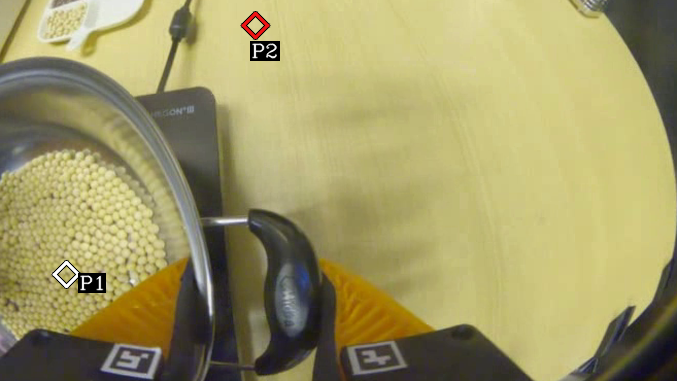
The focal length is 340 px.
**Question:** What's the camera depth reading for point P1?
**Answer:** about 16 centimeters

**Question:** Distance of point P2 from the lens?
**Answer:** about 28 centimeters

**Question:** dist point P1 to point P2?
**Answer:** about 30 centimeters

